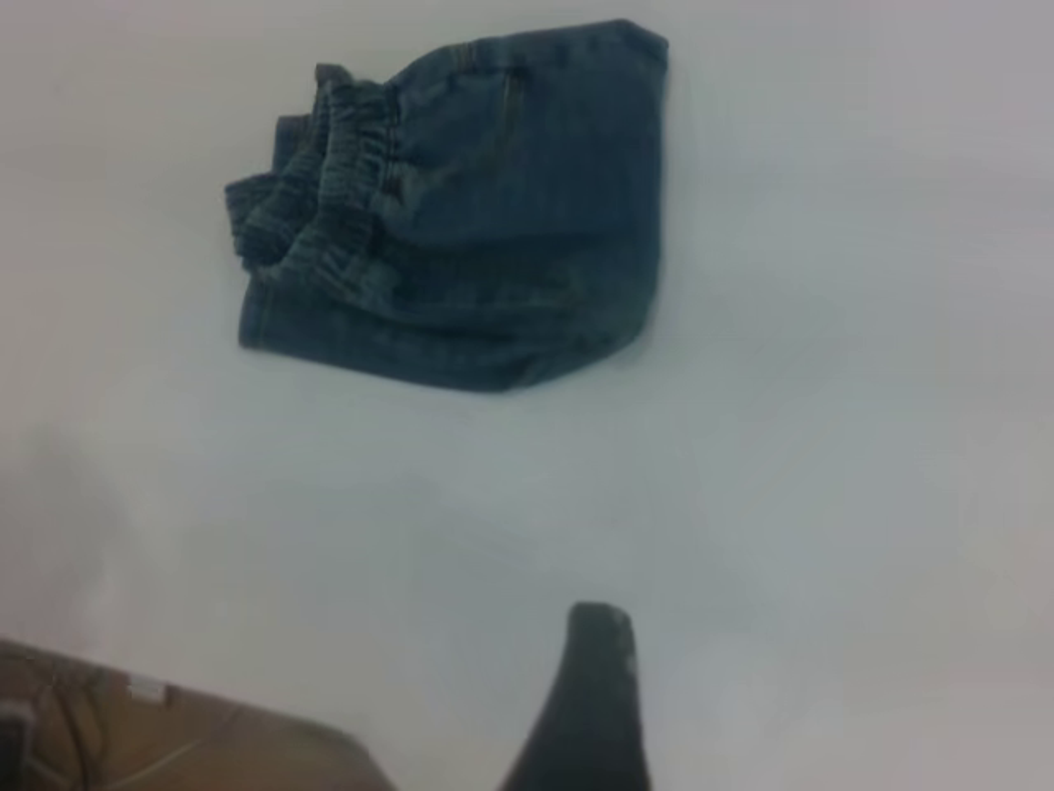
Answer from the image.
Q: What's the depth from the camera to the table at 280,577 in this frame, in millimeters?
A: From where the picture was taken, the table at 280,577 is about 601 millimeters away.
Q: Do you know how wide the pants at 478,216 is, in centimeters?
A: The real-world width of the pants at 478,216 is close to 28.1 centimeters.
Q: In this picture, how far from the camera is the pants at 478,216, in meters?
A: Along the camera's viewing axis, the pants at 478,216 is 0.610 meters out.
